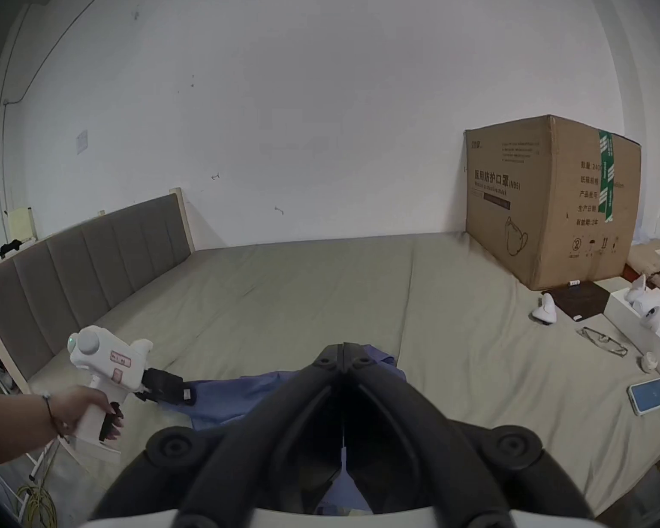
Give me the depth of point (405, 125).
940 mm
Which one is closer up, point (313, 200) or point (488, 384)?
point (488, 384)
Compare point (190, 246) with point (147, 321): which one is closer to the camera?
point (147, 321)
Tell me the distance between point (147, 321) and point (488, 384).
906 mm
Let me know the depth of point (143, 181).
1187 mm
